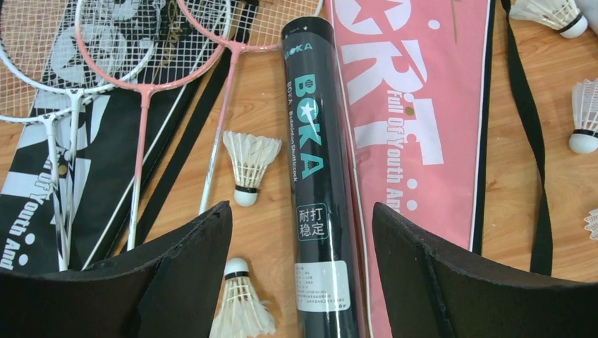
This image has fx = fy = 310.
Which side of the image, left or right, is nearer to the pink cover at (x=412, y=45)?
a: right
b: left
a
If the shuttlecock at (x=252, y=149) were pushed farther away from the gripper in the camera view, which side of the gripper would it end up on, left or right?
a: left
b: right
a
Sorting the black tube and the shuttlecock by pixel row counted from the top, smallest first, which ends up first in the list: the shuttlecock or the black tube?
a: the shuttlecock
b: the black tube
a
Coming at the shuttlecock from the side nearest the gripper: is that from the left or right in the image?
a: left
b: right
b
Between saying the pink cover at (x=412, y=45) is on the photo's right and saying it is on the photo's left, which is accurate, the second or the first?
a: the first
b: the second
a
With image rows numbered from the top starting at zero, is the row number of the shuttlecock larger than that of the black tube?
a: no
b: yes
a
